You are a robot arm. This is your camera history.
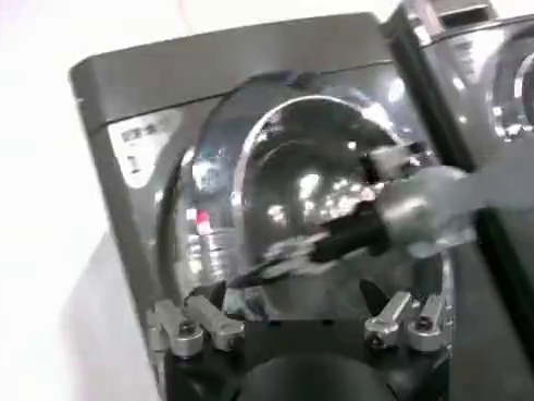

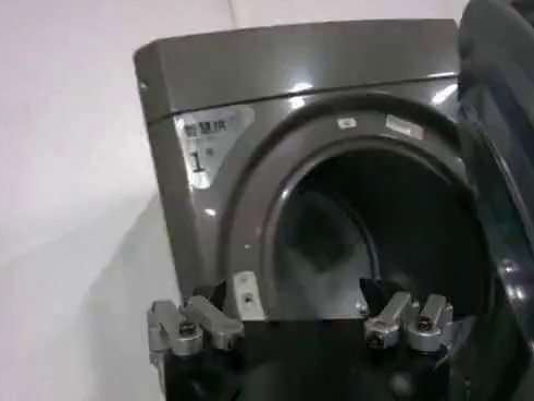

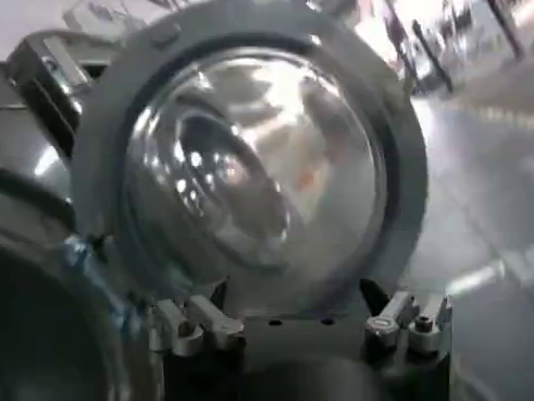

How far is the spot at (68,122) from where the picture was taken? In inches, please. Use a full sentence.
The distance between the lens and the spot at (68,122) is 30.5 inches.
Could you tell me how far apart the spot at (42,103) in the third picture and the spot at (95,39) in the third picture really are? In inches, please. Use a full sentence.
The real-world distance between the spot at (42,103) in the third picture and the spot at (95,39) in the third picture is approximately 9.5 inches.
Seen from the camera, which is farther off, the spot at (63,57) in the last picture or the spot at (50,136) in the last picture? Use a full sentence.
Comparing the spot at (50,136) in the last picture and the spot at (63,57) in the last picture, the more distant object is the spot at (63,57) in the last picture.
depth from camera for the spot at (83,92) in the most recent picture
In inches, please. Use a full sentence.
From where the picture was taken, the spot at (83,92) in the most recent picture is about 31.4 inches away.
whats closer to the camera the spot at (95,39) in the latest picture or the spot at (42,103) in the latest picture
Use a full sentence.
Measured from the camera, the closer of the spot at (95,39) in the latest picture and the spot at (42,103) in the latest picture is the spot at (42,103) in the latest picture.
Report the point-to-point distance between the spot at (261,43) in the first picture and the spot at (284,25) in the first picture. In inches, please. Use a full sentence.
A straight line from the spot at (261,43) in the first picture to the spot at (284,25) in the first picture would be 3.0 inches long.
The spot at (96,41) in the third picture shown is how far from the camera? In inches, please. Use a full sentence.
Looking through the camera, the spot at (96,41) in the third picture shown is about 35.8 inches away.
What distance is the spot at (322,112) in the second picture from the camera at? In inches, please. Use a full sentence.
In camera coordinates, the spot at (322,112) in the second picture has a depth of 25.0 inches.
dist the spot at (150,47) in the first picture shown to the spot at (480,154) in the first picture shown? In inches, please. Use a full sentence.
As the crow flies, the spot at (150,47) in the first picture shown to the spot at (480,154) in the first picture shown is 31.8 inches.
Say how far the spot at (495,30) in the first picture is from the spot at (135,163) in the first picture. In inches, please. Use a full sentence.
A string stretched from the spot at (495,30) in the first picture to the spot at (135,163) in the first picture would measure 39.7 inches.
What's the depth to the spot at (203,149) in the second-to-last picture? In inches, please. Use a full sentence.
The spot at (203,149) in the second-to-last picture has a depth from the camera of 22.9 inches.
